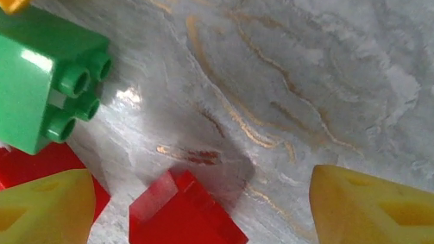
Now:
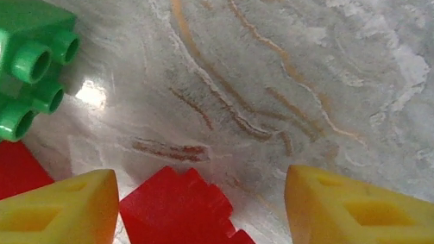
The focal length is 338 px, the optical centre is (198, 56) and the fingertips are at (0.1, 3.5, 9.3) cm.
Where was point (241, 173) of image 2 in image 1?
[250, 176]
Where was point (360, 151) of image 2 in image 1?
[358, 160]
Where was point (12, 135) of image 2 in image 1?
[58, 138]
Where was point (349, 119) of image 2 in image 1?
[346, 131]
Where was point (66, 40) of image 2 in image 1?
[101, 60]
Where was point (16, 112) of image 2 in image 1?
[62, 120]
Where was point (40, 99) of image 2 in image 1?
[80, 109]
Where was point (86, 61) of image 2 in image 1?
[118, 77]
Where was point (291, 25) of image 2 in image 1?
[291, 47]
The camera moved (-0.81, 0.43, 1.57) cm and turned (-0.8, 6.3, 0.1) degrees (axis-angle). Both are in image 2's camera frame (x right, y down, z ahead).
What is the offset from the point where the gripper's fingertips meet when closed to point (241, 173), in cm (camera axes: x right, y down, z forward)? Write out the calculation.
Match in image 1: (250, 176)
Lens distortion: small
With the camera's turn undone = (250, 176) rotated by (0.8, -6.3, -0.1) degrees = (212, 169)
Shift in x = 212 - 241 = -29 px
Pixels from centre = 212 - 198 = 14 px
Depth = (focal length * move right - pixels from centre * move ahead) / shift = (338 * (-0.81) - 14 * 1.57) / (-29) = (-273.78 - 21.98) / (-29) = -295.76 / (-29) = 10.2 cm
Right of the camera = (x - centre x) * depth / focal length = (241 - 198) * 10.2 / 338 = 1.3 cm
Down from the camera = (y - centre y) * depth / focal length = (173 - 56) * 10.2 / 338 = 3.5 cm
From the fingertips = (right, down, depth) - fingertips = (1.3, 3.5, 10.2) - (0.1, 3.5, 9.3) = (1.2, 0.0, 0.9) cm
If I closed now, would that point be between the fingertips? maybe
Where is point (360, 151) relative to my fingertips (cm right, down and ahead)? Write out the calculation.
Match in image 1: (358, 160)
Lens distortion: small
With the camera's turn undone = (358, 160) rotated by (0.8, -6.3, -0.1) degrees = (314, 150)
Shift in x = 314 - 360 = -46 px
Pixels from centre = 314 - 198 = 116 px
Depth = (focal length * move right - pixels from centre * move ahead) / shift = (338 * (-0.81) - 116 * 1.57) / (-46) = (-273.78 - 182.12) / (-46) = -455.9 / (-46) = 9.9 cm
Right of the camera = (x - centre x) * depth / focal length = (360 - 198) * 9.9 / 338 = 4.7 cm
Down from the camera = (y - centre y) * depth / focal length = (151 - 56) * 9.9 / 338 = 2.8 cm
From the fingertips = (right, down, depth) - fingertips = (4.7, 2.8, 9.9) - (0.1, 3.5, 9.3) = (4.6, -0.7, 0.6) cm
If I closed now, would that point be between the fingertips? maybe
